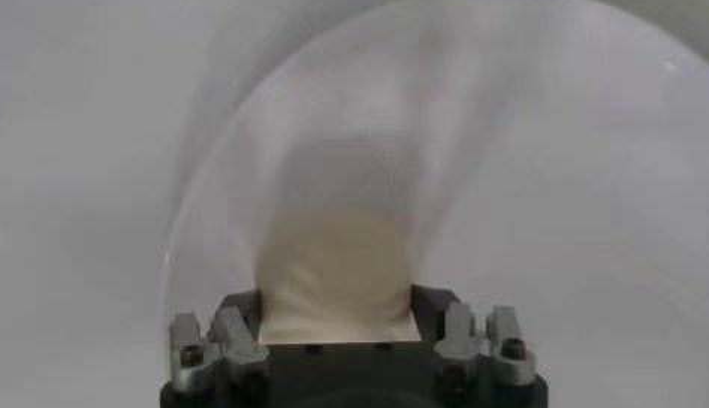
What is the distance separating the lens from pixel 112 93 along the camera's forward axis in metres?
0.237

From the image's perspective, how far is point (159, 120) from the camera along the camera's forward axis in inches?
9.43

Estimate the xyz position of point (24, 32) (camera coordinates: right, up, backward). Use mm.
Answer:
(-163, 85, -231)

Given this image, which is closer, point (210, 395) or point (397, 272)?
point (210, 395)

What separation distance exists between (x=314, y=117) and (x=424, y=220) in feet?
0.246

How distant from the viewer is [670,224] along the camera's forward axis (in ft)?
0.848

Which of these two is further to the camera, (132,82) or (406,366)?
(132,82)

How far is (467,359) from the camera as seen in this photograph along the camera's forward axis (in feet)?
0.497

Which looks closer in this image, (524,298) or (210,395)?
(210,395)

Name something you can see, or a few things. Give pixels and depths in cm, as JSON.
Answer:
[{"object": "plate", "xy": [622, 209], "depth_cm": 25.9}]

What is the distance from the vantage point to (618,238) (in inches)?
10.24

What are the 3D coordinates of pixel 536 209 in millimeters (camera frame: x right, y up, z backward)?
(92, -3, -256)

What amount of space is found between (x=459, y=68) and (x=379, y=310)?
0.121m

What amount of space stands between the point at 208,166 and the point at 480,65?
13.7 cm

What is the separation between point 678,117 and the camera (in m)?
0.247

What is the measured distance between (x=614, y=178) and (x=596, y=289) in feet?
0.189

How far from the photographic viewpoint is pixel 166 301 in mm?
220

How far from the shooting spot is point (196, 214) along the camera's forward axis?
221 mm
